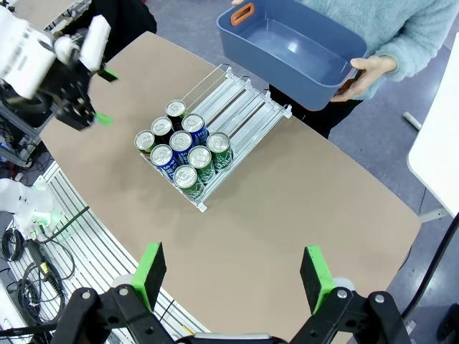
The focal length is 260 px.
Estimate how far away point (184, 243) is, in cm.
63.6
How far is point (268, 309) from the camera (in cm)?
57.2
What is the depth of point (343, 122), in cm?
167.4
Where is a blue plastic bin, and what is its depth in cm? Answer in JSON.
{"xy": [289, 44], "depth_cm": 54.6}
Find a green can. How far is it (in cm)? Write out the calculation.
Position in the image: (199, 155)
Edges: (195, 169), (212, 157)
Span in the image = √((212 − 195)² + (169 − 157)²) = 21 px
True span ≈ 4.3 cm
Depth = focal length × true span ÷ span in the image = 260 × 4.3 ÷ 21 = 53.2 cm
